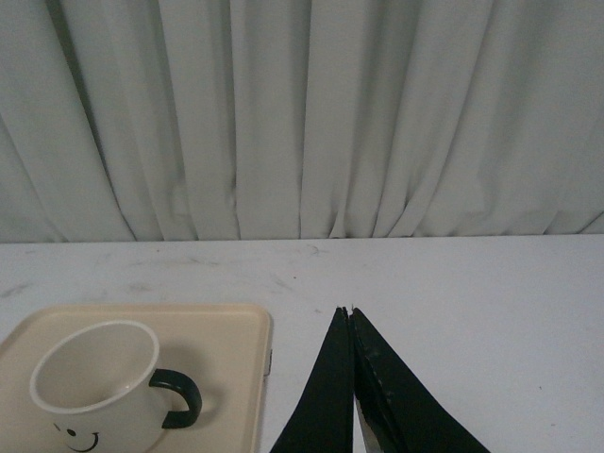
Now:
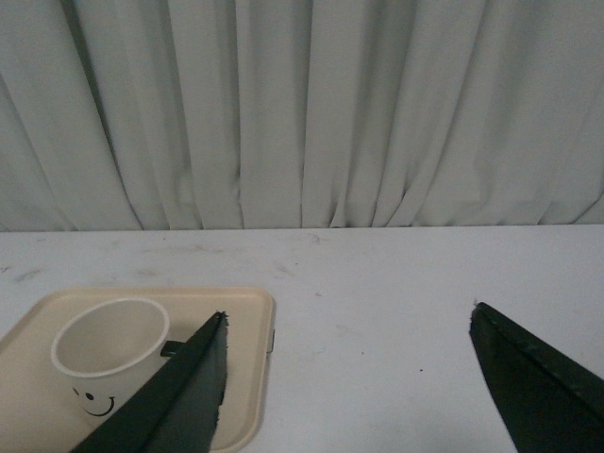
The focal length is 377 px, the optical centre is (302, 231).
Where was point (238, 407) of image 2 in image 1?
[233, 437]
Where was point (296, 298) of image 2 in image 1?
[295, 315]
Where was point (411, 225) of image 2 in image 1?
[412, 235]
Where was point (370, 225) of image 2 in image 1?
[371, 235]
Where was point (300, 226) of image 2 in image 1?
[299, 236]
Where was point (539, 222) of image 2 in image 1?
[545, 232]
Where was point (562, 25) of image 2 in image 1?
[573, 29]
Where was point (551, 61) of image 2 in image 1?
[560, 68]
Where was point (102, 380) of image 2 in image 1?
[84, 417]
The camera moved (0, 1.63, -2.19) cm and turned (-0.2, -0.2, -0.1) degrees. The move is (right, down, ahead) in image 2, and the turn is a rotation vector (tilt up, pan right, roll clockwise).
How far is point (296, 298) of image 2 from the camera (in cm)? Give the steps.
In image 1: (295, 315)
Lens distortion: small
With the camera's turn undone = (295, 315) rotated by (0.2, 0.2, 0.1) degrees = (296, 314)
Parallax in y = 314 - 298 = 16 px
Pixels from centre = 314 - 231 = 83 px
Depth = (focal length × move down - pixels from centre × move ahead) / parallax = (377 × 1.63 - 83 × (-2.19)) / 16 = (614.51 - (-181.77)) / 16 = 796.28 / 16 = 49.8 cm
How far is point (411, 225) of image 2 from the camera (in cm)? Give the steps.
In image 1: (412, 235)
Lens distortion: small
With the camera's turn undone = (412, 235) rotated by (0.2, 0.2, 0.1) degrees = (413, 234)
Parallax in y = 234 - 225 = 9 px, too small to triangulate
Estimated depth ≈ 66.7 cm
